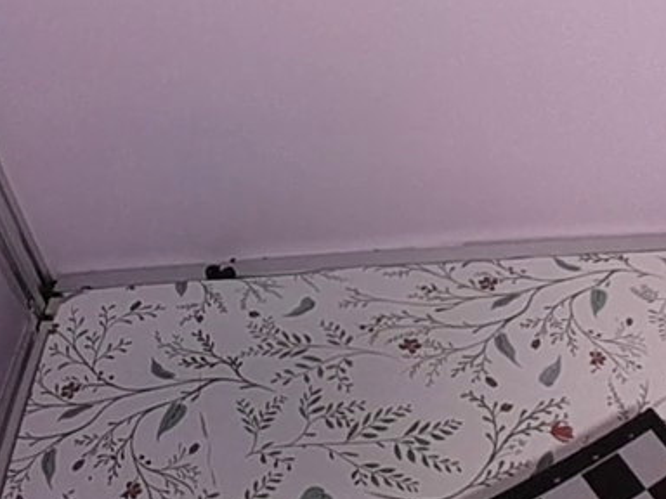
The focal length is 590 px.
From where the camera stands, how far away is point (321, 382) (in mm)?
410

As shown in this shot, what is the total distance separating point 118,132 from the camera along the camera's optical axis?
0.445m

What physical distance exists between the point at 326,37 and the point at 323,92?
0.147 feet

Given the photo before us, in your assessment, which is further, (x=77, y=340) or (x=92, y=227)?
(x=92, y=227)

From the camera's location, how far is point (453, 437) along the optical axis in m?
0.368

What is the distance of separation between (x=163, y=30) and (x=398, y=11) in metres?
0.166

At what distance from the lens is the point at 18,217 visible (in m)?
0.486

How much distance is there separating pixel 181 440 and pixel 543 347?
0.271 meters

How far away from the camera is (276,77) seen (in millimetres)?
424

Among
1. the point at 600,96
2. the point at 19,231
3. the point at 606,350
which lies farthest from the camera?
the point at 19,231

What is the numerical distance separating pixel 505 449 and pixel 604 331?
0.138 m

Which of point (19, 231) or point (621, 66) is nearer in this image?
point (621, 66)

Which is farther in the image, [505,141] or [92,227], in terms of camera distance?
[92,227]

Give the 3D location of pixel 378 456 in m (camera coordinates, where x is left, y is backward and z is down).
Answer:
(-0.030, -0.362, 0.132)

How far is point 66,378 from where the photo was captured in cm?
42.2

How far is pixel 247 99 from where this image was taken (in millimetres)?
435

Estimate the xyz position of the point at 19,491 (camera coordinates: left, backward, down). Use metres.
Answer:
(0.219, -0.347, 0.164)

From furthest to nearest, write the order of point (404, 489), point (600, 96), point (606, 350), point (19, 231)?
1. point (19, 231)
2. point (600, 96)
3. point (606, 350)
4. point (404, 489)

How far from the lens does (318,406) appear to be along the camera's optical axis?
39.4 cm

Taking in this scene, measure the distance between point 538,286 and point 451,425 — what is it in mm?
155

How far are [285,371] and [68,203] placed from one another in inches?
9.69

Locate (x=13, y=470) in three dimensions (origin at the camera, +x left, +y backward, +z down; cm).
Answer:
(23.0, -36.0, 15.4)

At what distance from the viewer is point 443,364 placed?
0.415 m
